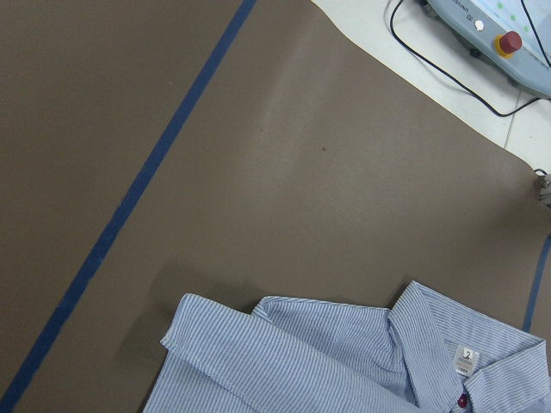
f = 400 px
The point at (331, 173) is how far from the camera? About 35.8 cm.
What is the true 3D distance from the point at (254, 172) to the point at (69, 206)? About 14.0 cm.
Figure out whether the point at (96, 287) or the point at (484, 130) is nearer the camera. the point at (96, 287)
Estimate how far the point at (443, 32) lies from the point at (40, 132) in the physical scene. Best guess: 54.5 cm.
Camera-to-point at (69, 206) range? It's about 27.9 cm away.
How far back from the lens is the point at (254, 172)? I'd say 33.2 cm.
